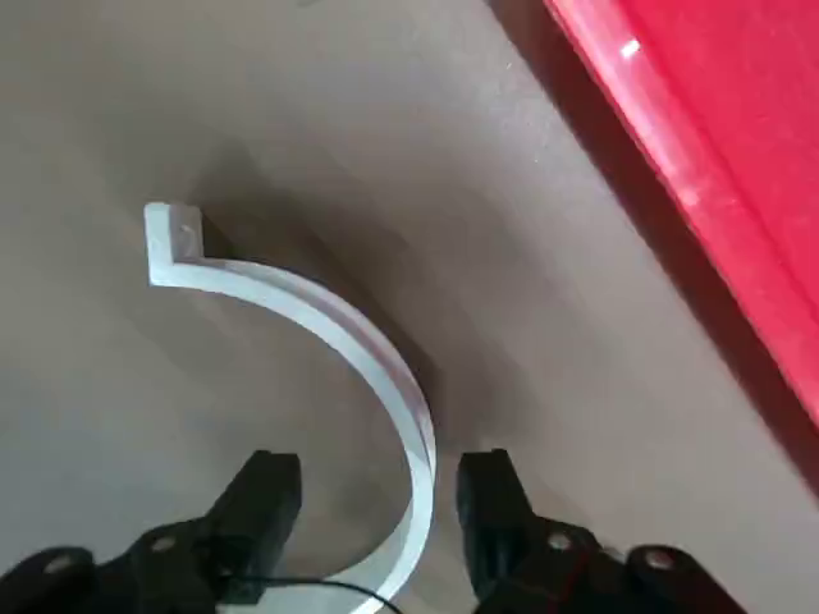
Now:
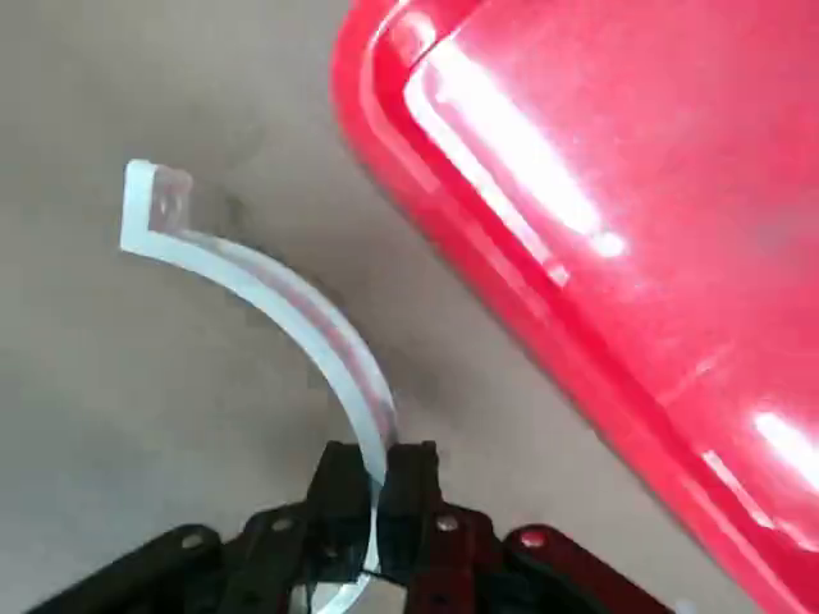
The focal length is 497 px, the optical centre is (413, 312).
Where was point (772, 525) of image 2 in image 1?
out of view
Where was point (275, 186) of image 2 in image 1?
[372, 48]
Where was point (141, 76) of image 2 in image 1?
out of view
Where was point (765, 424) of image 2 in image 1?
out of view
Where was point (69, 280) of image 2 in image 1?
[87, 167]
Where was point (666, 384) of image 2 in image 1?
out of view
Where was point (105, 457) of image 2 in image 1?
[124, 399]
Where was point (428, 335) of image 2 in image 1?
[552, 269]
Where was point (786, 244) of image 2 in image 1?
out of view
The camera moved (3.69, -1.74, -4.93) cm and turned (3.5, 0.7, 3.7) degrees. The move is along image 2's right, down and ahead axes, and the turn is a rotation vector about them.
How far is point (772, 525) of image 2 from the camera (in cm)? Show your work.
In image 1: out of view, so can't triangulate
Depth ≈ 22.9 cm
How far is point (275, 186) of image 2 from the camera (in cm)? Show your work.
In image 1: (372, 48)
Lens distortion: small
Corrected for the turn = (372, 48) rotated by (-3.5, -0.7, -3.7) degrees = (352, 89)
Disparity in y = 89 − 186 = -97 px
Pixels from centre = 89 − 312 = -223 px
Depth = (focal length × move down − pixels from centre × move ahead) / disparity = (497 × (-1.74) − (-223) × (-4.93)) / (-97) = (-864.78 − 1099.39) / (-97) = -1964.17 / (-97) = 20.2 cm
